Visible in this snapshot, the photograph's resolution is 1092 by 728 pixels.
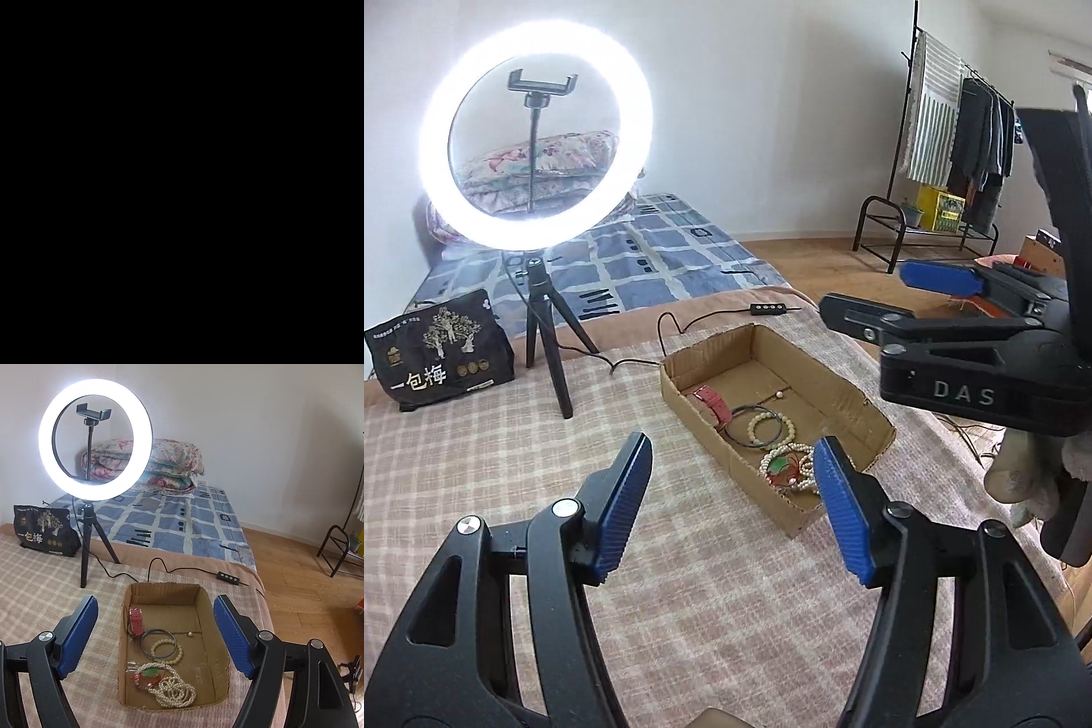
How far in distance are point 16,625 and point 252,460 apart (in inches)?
67.68

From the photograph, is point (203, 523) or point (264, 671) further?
point (203, 523)

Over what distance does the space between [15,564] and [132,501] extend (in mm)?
679

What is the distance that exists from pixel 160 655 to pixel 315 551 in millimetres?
1944

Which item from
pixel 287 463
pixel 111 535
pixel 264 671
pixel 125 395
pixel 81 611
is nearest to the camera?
pixel 264 671

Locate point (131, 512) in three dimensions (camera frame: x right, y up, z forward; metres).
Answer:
(-0.235, 0.159, 0.858)

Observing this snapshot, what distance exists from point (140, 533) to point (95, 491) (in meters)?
0.365

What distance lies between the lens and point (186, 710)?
193mm

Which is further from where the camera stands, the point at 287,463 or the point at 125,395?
the point at 287,463

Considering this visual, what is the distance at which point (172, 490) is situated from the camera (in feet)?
3.663

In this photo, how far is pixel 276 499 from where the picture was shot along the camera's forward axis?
5.097ft

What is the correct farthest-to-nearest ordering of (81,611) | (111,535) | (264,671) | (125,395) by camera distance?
(111,535) → (125,395) → (81,611) → (264,671)

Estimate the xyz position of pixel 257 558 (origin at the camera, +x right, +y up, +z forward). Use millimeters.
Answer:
(551, -88, 1319)

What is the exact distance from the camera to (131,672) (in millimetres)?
273

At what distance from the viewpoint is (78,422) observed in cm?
86.1

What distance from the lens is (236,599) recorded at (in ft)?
1.583

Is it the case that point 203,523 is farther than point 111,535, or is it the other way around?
point 203,523

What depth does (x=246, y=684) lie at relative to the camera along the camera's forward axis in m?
0.285

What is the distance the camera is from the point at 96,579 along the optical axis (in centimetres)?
45.4

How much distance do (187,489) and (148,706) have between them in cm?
107.3

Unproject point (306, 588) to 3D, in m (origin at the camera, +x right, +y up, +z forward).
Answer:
(0.881, -0.287, 1.116)

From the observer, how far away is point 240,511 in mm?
1655

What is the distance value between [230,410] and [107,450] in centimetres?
100.2
